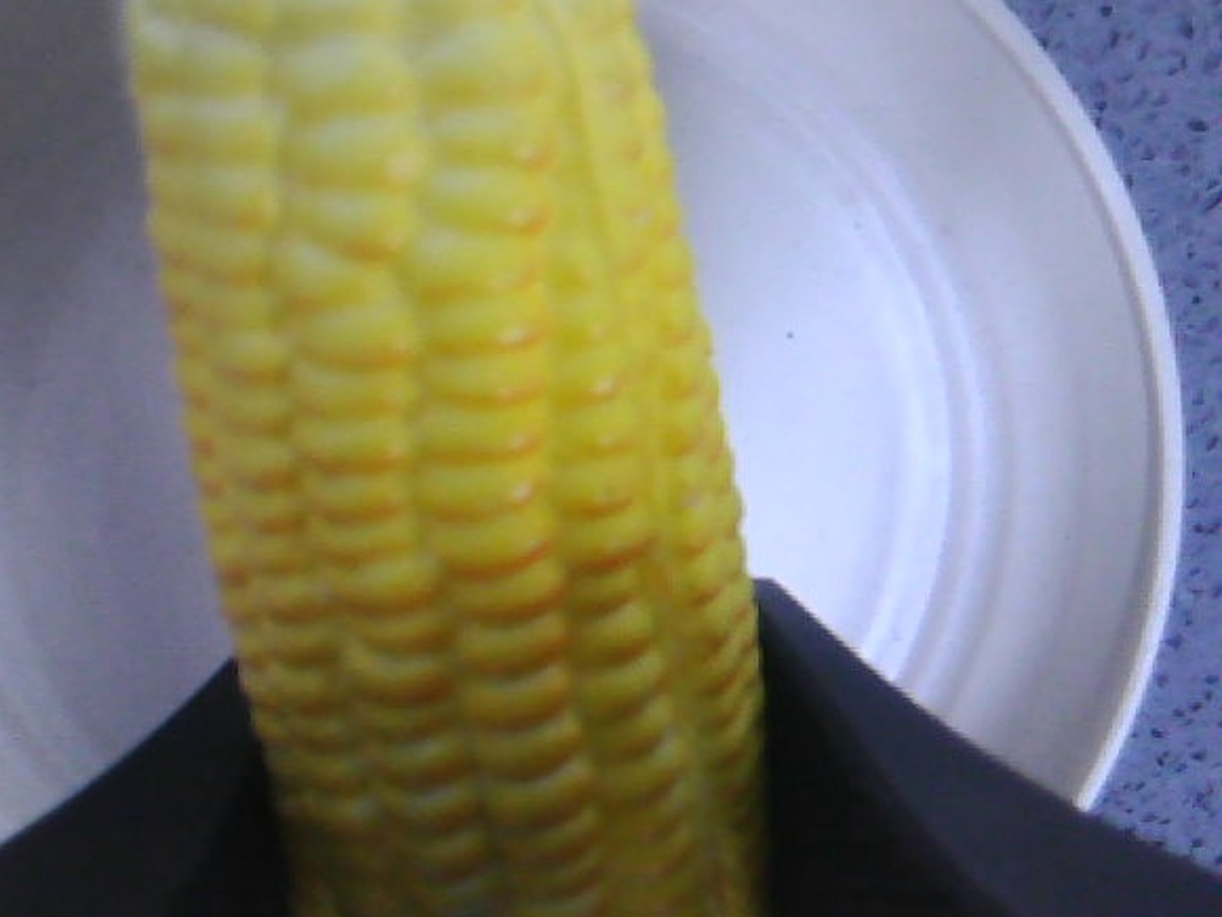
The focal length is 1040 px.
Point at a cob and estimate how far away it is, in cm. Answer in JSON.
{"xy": [460, 460], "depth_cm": 7.5}
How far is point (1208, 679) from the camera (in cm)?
18.2
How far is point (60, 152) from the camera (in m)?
0.140
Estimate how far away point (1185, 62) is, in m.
0.159
